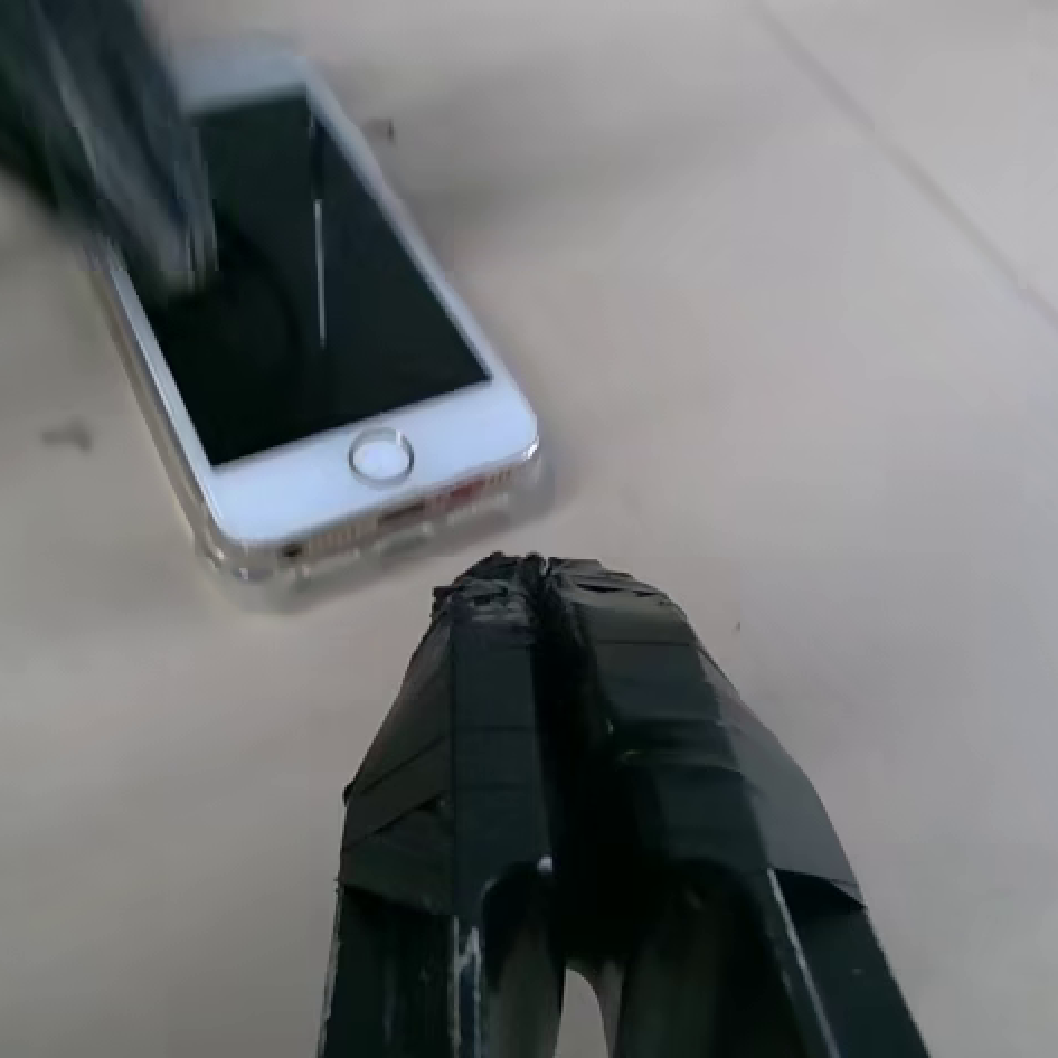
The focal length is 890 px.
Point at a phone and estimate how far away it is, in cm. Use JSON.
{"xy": [336, 419], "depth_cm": 14.8}
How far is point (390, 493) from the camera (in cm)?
14.4
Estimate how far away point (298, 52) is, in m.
0.191
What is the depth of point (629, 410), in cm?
15.7
